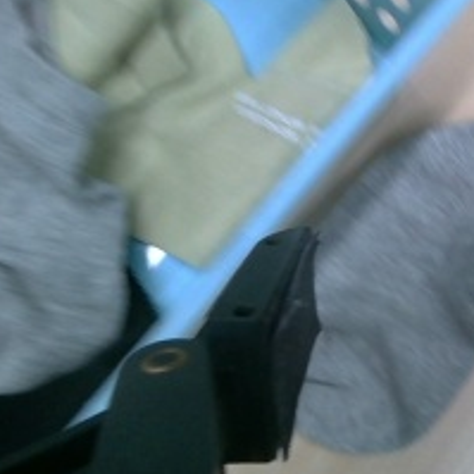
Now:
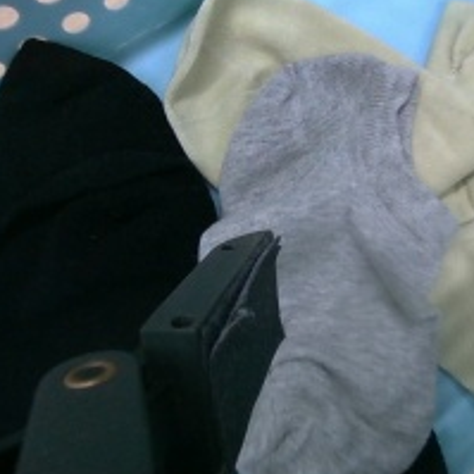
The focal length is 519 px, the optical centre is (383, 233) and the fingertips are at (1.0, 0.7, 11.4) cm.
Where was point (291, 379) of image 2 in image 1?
out of view
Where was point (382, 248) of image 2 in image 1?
[29, 139]
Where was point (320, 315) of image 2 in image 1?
out of view
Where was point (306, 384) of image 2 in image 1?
out of view
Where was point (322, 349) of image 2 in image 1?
out of view
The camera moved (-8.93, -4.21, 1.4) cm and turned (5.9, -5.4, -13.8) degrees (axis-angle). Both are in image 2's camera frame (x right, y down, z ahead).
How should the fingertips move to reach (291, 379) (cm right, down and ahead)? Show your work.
Same point in image 1: out of view, so can't triangulate
Estimated depth ≈ 15.8 cm
Right of the camera = (x - centre x) · depth / focal length = (291 - 383) · 15.8 / 519 = -2.8 cm
Down from the camera = (y - centre y) · depth / focal length = (379 - 233) · 15.8 / 519 = 4.4 cm
Offset = (right, down, depth) - fingertips = (-2.8, 4.4, 15.8) - (1.0, 0.7, 11.4) = (-3.8, 3.7, 4.4) cm
Would the fingertips close on that exact spot? no
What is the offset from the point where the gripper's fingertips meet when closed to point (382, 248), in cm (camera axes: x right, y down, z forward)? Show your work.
Same point in image 1: (29, 139)
Lens distortion: small
With the camera's turn undone = (29, 139) rotated by (-5.9, 5.4, 13.8) degrees = (126, 127)
Disparity in x = 126 - 382 = -256 px
Pixels from centre = 126 - 383 = -257 px
Depth = (focal length · move right - pixels from centre · move ahead) / disparity = (519 · (-8.93) - (-257) · 1.4) / (-256) = (-4634.67 - (-359.8)) / (-256) = -4274.87 / (-256) = 16.7 cm
Right of the camera = (x - centre x) · depth / focal length = (382 - 383) · 16.7 / 519 = 0.0 cm
Down from the camera = (y - centre y) · depth / focal length = (248 - 233) · 16.7 / 519 = 0.5 cm
Offset = (right, down, depth) - fingertips = (0.0, 0.5, 16.7) - (1.0, 0.7, 11.4) = (-1.0, -0.2, 5.3) cm
Would the fingertips close on that exact spot? no
